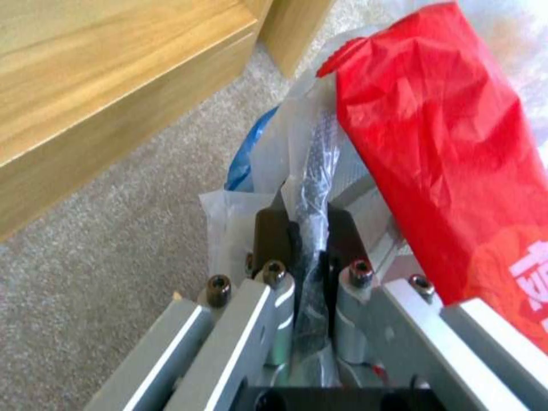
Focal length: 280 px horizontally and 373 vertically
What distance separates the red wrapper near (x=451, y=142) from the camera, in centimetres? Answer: 9.7
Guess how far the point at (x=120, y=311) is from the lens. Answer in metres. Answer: 0.278
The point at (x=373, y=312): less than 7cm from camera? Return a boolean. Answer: False
